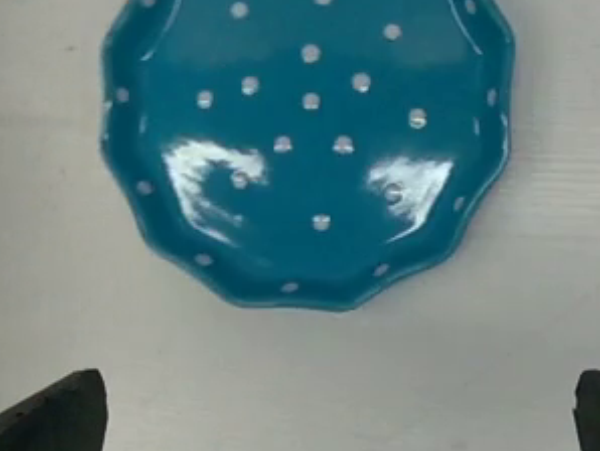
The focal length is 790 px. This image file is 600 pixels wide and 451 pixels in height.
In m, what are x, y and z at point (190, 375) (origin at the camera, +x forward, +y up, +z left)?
(0.401, -0.076, 0.055)

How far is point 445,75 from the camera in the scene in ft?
1.179

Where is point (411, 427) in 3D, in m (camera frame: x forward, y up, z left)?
(0.372, -0.097, -0.054)

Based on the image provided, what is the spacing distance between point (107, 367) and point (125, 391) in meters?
0.016

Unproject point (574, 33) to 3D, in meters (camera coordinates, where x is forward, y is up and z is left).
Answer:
(0.353, 0.086, -0.124)

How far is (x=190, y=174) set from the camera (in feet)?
1.282

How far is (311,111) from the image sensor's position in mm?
377

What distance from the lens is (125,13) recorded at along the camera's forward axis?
0.384m

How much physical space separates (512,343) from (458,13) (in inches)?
6.00

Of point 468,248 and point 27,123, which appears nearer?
point 468,248

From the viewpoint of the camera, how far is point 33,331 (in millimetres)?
423

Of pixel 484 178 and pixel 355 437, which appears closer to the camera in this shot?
pixel 484 178

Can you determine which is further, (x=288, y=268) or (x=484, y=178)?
(x=288, y=268)

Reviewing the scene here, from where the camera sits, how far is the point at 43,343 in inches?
16.60

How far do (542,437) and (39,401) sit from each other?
0.935 ft

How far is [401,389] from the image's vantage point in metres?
0.373

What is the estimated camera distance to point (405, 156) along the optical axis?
14.35 inches

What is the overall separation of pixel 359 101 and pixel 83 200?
0.500ft

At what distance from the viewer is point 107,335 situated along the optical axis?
41.2cm

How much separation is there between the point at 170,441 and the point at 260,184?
0.460 ft

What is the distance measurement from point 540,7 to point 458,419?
7.63 inches

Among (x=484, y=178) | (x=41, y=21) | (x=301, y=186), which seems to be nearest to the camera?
(x=484, y=178)

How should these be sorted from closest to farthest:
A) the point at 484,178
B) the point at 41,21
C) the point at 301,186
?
the point at 484,178 < the point at 301,186 < the point at 41,21
